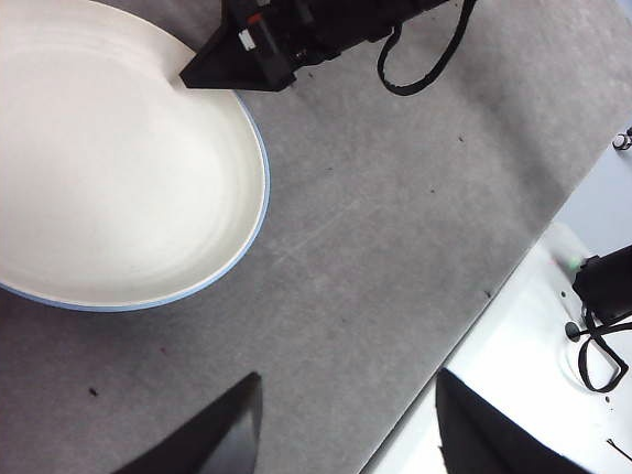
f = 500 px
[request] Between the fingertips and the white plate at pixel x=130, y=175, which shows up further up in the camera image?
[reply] In the camera image, the white plate at pixel x=130, y=175 appears further up.
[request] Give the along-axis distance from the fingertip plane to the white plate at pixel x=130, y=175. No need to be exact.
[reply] The forward distance from the fingertips along the gripper's axis to the white plate at pixel x=130, y=175 is 20 centimeters.
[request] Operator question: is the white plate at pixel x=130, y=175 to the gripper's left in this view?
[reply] Yes.
